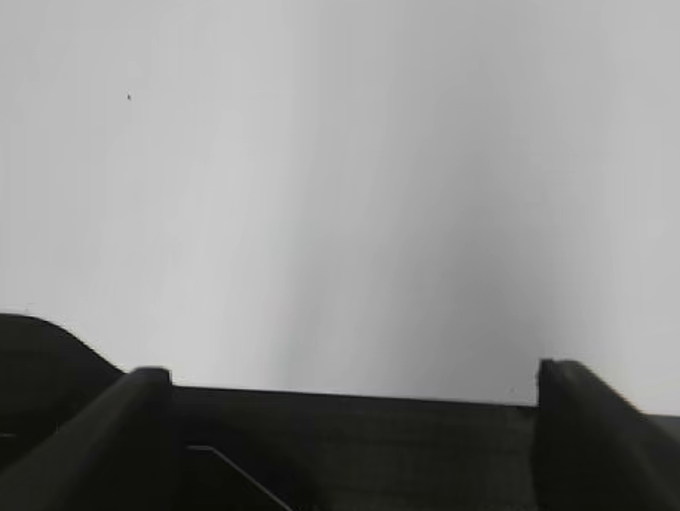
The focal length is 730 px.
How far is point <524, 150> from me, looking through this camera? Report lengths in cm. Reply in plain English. It's roughly 29.0 cm from the lens.
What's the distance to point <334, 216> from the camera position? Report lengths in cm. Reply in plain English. It's about 28.8 cm away.
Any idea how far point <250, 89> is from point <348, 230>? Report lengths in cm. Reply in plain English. Straight line: 6.9 cm.
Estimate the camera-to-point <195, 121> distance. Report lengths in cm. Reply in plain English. The depth is 29.4 cm.
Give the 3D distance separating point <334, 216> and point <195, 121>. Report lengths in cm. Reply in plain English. Around 6.8 cm.
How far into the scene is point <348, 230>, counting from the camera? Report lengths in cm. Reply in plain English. 28.8 cm.
